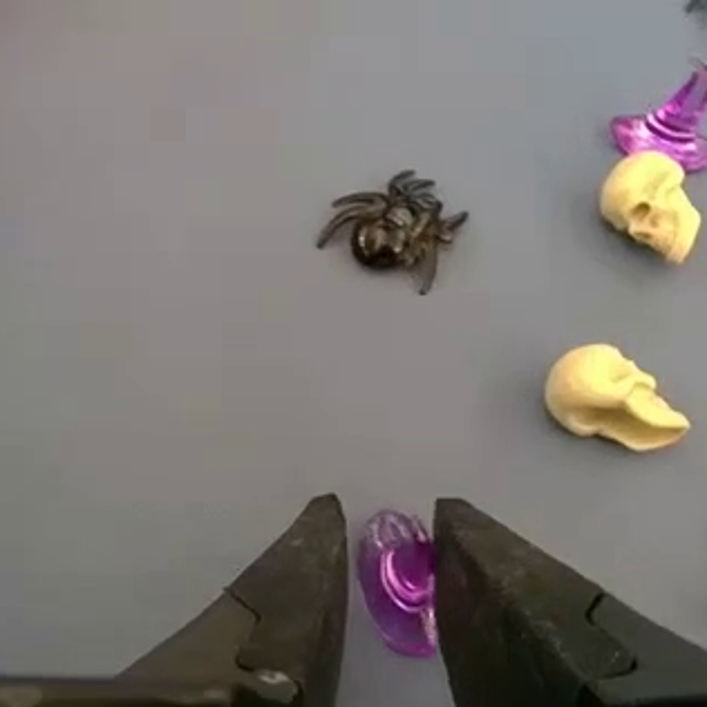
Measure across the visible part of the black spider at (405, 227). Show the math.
True span: about 2.6 cm
Endpoints: (339, 197), (449, 248)
Span in the image = sqrt((449 - 339)^2 + (248 - 197)^2) = 121 px
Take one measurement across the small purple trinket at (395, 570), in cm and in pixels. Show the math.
True span: about 2.4 cm
Endpoints: (394, 510), (398, 651)
Span in the image = sqrt((398 - 394)^2 + (651 - 510)^2) = 141 px
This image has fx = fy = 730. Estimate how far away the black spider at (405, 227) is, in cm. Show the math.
Distance from the camera = focal length * true span / span in the image = 730 * 2.6 / 121 = 15.7 cm
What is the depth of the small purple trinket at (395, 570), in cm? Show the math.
Distance from the camera = focal length * true span / span in the image = 730 * 2.4 / 141 = 12.4 cm
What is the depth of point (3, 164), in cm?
16.0
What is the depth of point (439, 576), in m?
0.10
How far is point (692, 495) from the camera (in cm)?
13.0
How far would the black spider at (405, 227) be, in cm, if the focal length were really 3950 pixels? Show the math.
Distance from the camera = focal length * true span / span in the image = 3950 * 2.6 / 121 = 84.9 cm
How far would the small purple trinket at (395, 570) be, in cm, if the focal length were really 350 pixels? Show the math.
Distance from the camera = focal length * true span / span in the image = 350 * 2.4 / 141 = 6.0 cm
